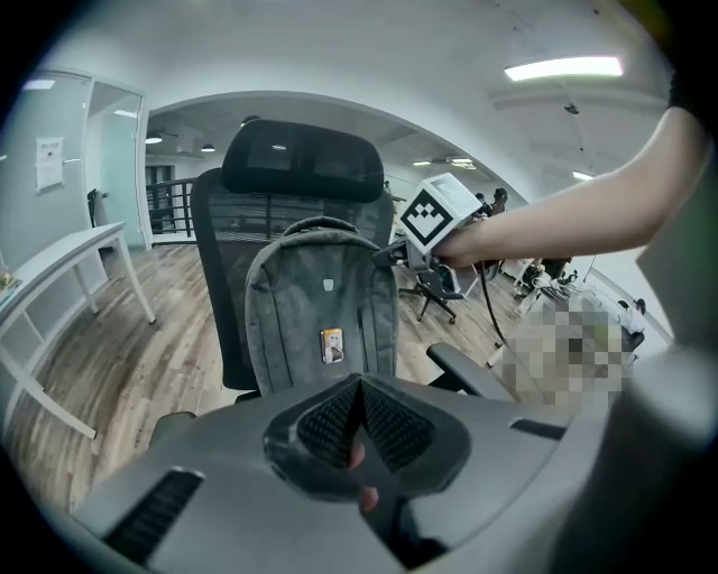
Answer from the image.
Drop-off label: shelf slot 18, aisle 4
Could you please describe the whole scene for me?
This is a wide, fisheye view of a bright office with wood-look flooring and white walls. A dark grey backpack rests on a black office chair in the middle, and an arm reaches in from the right beside a white cube with a black pattern. A white table stands on the left, and people and desks can be seen in the background.
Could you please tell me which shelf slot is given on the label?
Slot 18
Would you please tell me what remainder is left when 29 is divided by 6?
The remainder is 5, because 6 times 4 is 24 and 29 minus 24 is 5.
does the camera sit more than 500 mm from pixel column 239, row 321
No
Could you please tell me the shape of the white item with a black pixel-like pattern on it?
A cube
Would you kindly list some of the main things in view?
Backpack, office chair, white table, patterned cube, an arm, ceiling lights
